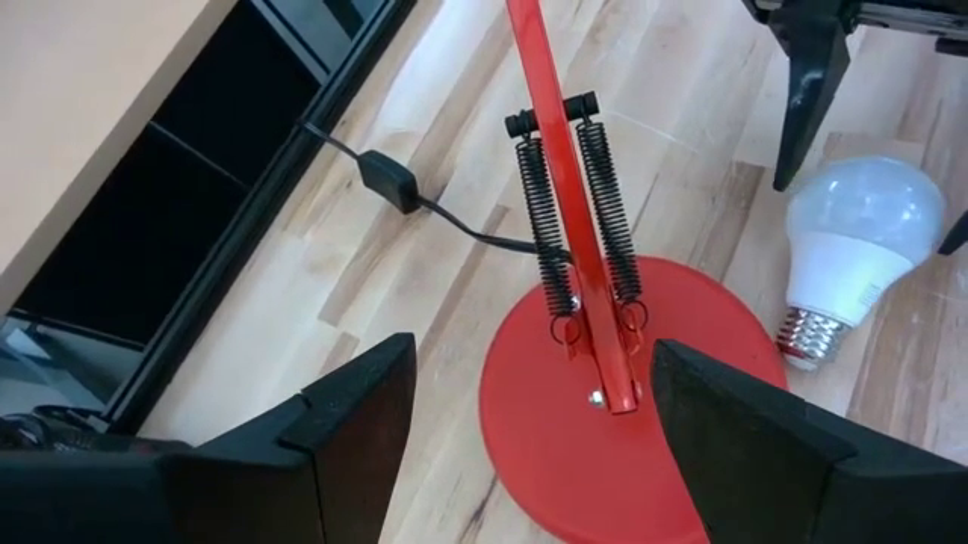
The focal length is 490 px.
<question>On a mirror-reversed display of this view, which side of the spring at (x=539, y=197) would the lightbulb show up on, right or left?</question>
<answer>left</answer>
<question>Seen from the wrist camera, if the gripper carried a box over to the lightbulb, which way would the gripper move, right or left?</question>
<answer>right</answer>
